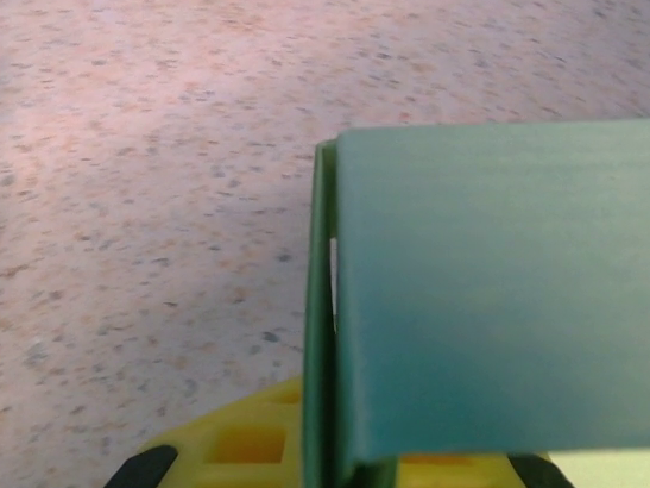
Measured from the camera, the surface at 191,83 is 18.9 cm away.
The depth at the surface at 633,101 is 17.4 cm.
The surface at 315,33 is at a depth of 19.8 cm.
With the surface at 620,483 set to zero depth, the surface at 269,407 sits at -4.6 cm.
